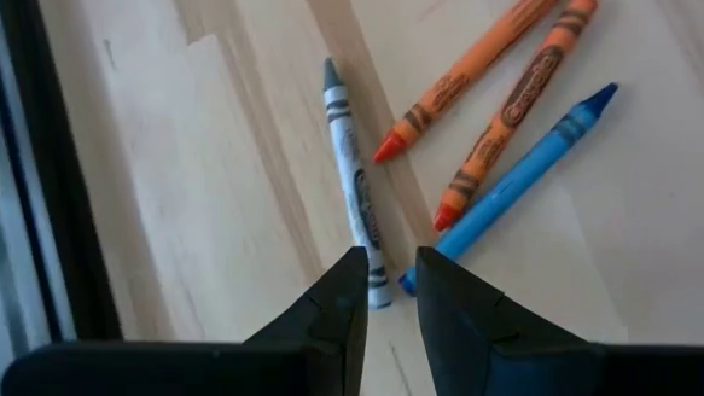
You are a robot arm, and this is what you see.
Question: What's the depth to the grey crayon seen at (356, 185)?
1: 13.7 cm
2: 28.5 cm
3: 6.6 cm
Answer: 1

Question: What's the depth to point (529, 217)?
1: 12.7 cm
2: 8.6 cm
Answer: 1

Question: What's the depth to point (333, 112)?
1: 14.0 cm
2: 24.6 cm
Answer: 1

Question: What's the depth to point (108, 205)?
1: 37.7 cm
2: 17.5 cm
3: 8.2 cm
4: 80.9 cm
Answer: 2

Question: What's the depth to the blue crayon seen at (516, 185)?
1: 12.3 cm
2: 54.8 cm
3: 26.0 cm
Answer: 1

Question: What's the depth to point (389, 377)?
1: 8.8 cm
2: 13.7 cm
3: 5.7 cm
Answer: 2

